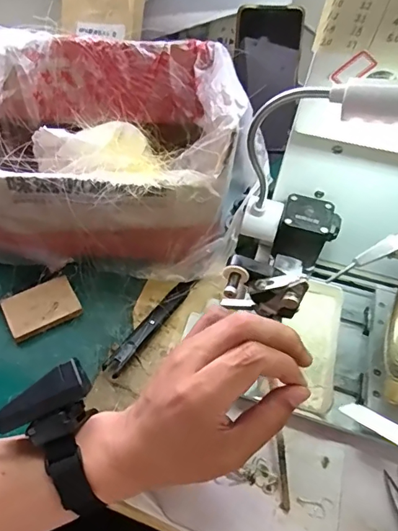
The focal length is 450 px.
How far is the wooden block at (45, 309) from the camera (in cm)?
46.4
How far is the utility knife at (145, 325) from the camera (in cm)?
45.6
